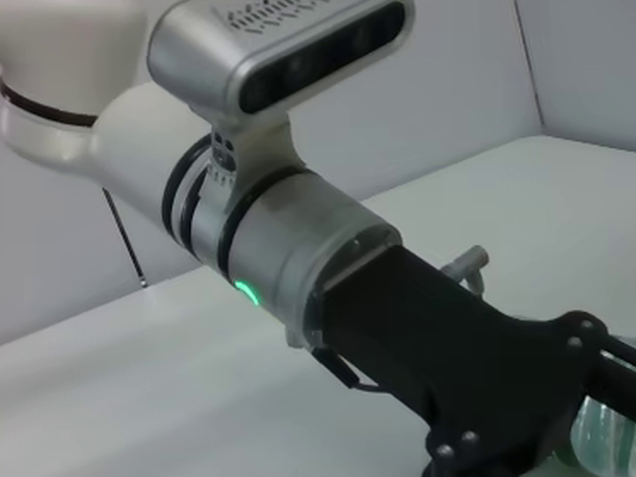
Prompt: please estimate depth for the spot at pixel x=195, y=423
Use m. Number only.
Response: 0.616

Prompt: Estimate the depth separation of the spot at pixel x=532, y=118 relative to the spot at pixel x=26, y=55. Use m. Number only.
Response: 0.509

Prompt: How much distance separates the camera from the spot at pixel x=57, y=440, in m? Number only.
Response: 0.651

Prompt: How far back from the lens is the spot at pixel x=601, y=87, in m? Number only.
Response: 0.862

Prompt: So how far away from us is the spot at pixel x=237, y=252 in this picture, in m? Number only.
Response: 0.402

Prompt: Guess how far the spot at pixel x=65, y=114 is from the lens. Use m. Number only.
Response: 0.479

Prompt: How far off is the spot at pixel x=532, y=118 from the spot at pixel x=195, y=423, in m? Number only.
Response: 0.511

